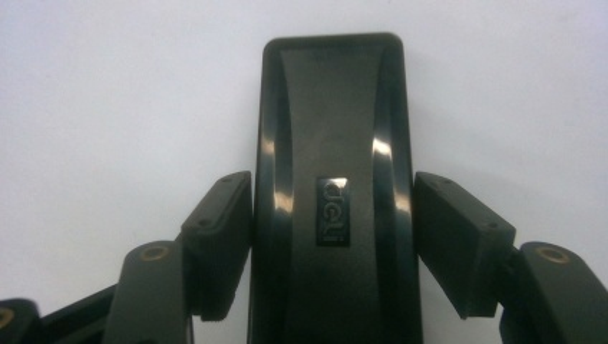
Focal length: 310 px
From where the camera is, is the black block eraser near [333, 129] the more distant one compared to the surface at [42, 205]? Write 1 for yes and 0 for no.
0
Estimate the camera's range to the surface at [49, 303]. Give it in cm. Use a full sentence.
From the viewpoint of this photo, the surface at [49, 303] is 12.8cm away.
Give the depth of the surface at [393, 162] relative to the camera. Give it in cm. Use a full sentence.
From where the picture was taken, the surface at [393, 162] is about 8.0cm away.
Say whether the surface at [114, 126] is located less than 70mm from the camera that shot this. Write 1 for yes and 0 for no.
0
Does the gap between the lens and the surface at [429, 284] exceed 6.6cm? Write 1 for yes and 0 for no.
1
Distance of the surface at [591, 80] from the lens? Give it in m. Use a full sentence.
In camera coordinates, the surface at [591, 80] has a depth of 0.134m.
